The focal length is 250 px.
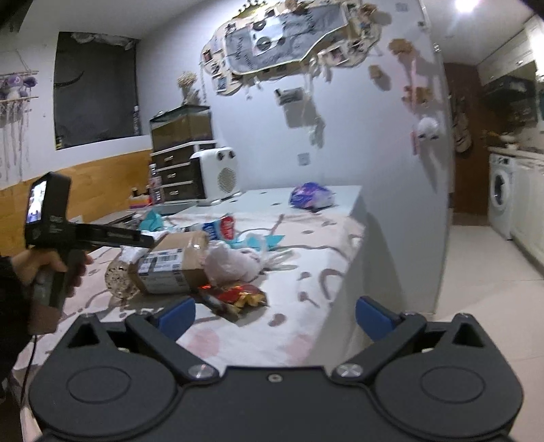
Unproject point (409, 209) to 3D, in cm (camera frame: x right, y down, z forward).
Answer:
(59.1, -12.0, 101.9)

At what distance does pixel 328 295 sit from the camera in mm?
346

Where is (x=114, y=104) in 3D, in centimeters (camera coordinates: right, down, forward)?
(-106.7, -86.4, 123.8)

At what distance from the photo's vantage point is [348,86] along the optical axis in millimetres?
935

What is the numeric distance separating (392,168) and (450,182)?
27.8 centimetres

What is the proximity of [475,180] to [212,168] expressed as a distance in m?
3.07

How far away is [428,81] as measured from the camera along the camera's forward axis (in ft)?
2.54

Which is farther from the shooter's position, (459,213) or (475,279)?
(459,213)

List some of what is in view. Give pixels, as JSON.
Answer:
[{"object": "dark sleeve", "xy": [9, 289]}]

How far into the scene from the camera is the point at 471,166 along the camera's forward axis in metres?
2.34

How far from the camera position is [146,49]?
1237 millimetres

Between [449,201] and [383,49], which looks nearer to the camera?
[383,49]

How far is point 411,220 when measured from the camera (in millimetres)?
1033

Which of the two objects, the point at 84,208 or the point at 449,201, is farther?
the point at 84,208

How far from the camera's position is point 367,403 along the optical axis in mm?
44

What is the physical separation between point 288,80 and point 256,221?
0.78 metres

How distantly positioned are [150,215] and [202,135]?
915mm

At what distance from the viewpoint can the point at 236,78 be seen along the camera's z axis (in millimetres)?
1113
